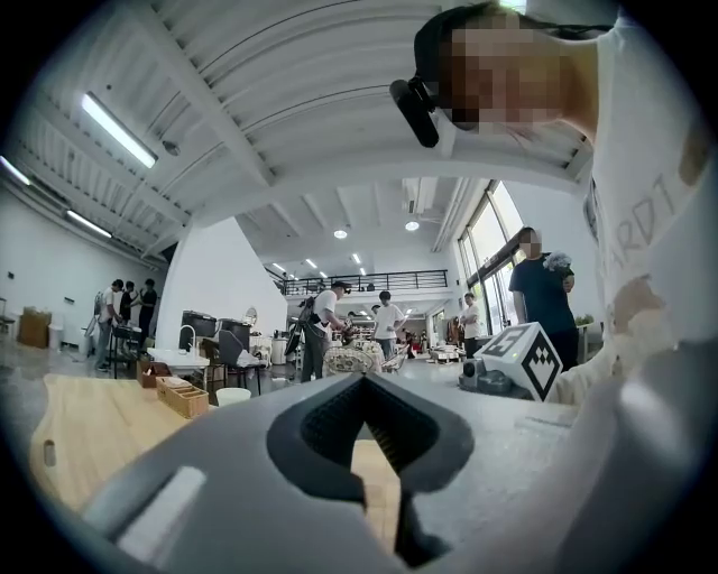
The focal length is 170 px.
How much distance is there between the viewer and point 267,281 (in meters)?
4.734

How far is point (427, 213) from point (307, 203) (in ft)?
15.244

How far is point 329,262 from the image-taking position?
25.045 feet

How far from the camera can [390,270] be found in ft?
23.712

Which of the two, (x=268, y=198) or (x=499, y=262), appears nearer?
(x=268, y=198)

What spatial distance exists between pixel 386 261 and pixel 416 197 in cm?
301.4

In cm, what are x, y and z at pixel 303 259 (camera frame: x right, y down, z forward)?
(-260.5, -127.8, 742.0)

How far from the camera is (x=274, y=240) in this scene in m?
7.886

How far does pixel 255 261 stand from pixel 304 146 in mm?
3695

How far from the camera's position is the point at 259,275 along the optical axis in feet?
14.305

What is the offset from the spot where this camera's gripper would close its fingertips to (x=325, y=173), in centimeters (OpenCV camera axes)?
(-36.6, -123.1, 141.9)

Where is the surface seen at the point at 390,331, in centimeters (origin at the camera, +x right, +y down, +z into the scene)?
(51.4, 74.8, 281.4)

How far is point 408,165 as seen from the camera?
1404mm

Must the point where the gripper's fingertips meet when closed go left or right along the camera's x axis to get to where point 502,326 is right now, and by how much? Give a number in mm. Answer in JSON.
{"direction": "right", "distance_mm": 3682}

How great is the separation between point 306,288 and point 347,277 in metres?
1.831

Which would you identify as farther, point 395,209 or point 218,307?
point 395,209

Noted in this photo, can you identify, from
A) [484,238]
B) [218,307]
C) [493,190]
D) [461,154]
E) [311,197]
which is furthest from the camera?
[311,197]

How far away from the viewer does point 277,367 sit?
12.980ft

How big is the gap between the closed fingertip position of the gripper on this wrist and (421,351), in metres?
7.683

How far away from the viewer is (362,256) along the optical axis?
750.3 centimetres

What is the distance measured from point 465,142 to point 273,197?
2.242m

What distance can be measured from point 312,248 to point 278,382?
604.6 centimetres

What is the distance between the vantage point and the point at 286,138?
4.224 ft

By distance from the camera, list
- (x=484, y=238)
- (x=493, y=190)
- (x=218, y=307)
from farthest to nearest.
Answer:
(x=484, y=238) > (x=493, y=190) > (x=218, y=307)

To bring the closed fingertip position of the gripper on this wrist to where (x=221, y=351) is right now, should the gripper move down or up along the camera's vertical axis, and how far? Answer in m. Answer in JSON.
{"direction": "down", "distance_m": 0.728}

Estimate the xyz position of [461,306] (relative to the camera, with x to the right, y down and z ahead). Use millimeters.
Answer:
(3663, 695, 5616)

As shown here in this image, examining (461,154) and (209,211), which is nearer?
(461,154)
